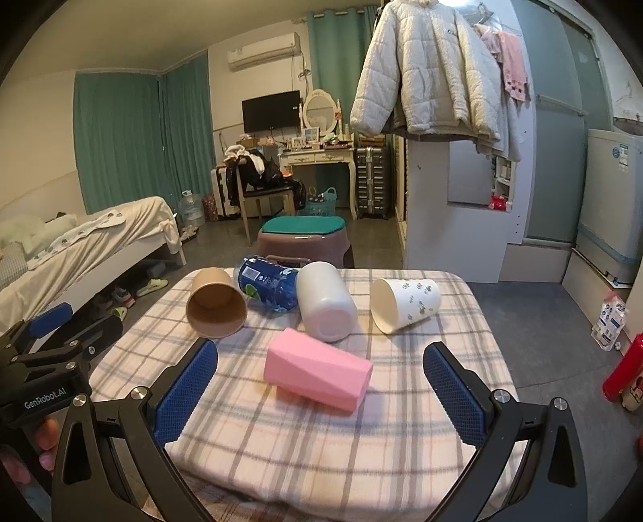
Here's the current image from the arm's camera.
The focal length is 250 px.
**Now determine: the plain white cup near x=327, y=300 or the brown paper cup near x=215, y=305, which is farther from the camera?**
the brown paper cup

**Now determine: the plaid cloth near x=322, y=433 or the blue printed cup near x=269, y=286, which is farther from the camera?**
the blue printed cup

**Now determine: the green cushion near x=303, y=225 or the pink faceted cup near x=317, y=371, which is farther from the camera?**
the green cushion

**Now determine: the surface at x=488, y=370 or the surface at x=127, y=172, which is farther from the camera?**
the surface at x=127, y=172

